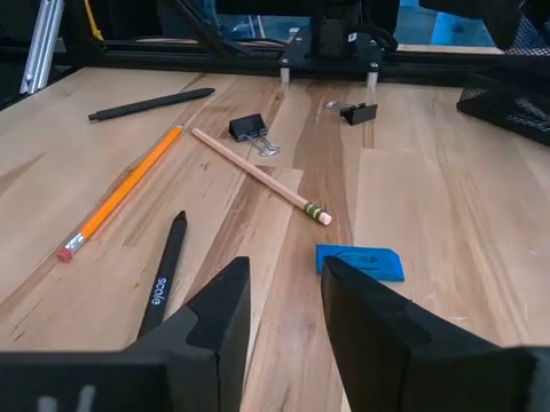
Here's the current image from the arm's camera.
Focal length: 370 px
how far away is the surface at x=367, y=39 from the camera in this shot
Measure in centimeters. Close to 49.8 centimeters.
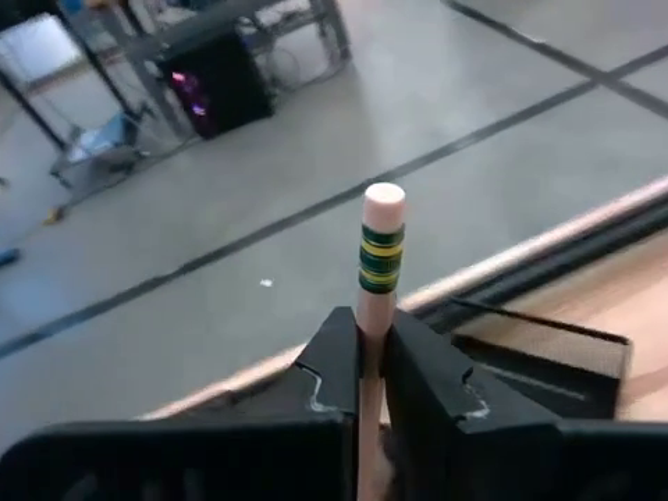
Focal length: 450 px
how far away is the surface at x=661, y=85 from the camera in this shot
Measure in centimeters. Close to 178.2 centimeters.
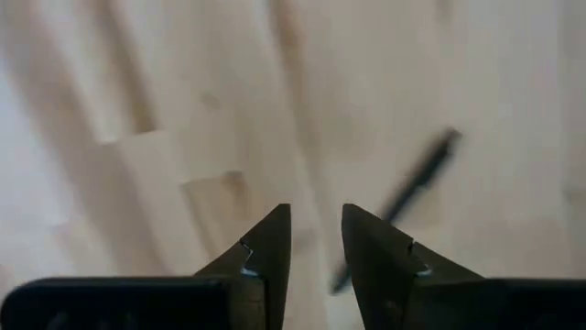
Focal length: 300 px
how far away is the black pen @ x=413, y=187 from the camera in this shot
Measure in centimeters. Close to 22.3 centimeters.
